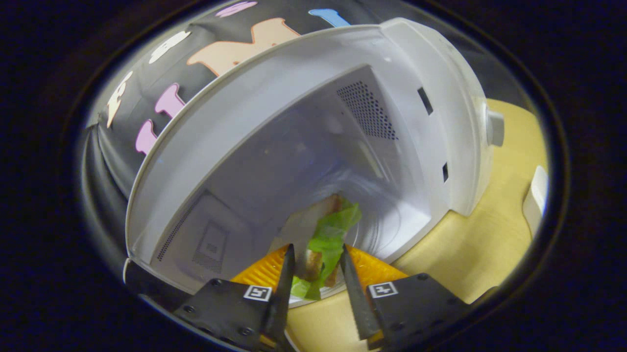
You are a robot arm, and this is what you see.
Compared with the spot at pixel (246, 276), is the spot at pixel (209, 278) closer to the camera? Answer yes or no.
no
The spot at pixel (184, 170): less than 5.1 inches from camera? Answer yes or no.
yes
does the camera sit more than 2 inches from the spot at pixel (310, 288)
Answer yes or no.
yes
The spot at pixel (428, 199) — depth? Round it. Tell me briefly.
Depth: 5 inches.
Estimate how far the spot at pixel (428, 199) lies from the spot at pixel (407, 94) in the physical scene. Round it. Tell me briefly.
Approximately 4 inches.
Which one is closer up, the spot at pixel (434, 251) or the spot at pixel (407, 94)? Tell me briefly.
the spot at pixel (407, 94)
